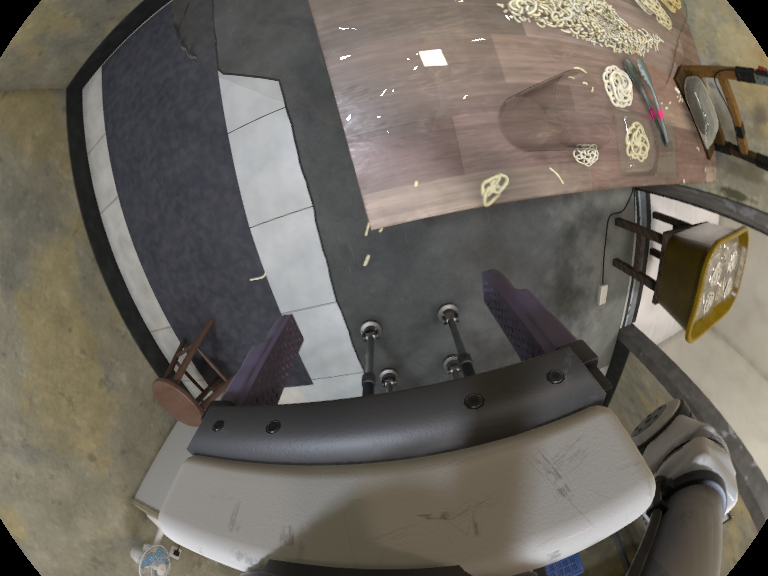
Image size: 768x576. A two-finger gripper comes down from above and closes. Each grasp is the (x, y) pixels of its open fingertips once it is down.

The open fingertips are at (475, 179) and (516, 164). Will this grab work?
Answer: No

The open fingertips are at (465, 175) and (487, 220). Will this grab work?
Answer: No

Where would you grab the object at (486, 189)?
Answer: [[485, 171], [500, 207]]

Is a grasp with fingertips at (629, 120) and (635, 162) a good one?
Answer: Yes

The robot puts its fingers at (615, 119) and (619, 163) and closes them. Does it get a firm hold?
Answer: No

